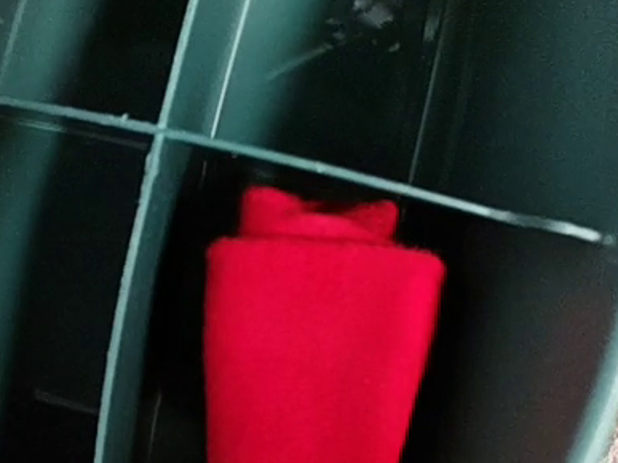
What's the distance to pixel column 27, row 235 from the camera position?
130 mm.

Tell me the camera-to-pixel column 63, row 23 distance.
126 mm.

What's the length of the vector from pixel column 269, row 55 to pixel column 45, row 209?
69 mm.

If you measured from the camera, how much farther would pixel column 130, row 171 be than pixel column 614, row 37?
64 mm.

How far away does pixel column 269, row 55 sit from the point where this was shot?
131 mm.

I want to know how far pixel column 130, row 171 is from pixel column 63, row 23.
44 mm.

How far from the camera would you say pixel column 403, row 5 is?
133 mm.

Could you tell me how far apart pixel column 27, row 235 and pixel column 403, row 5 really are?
114 mm.

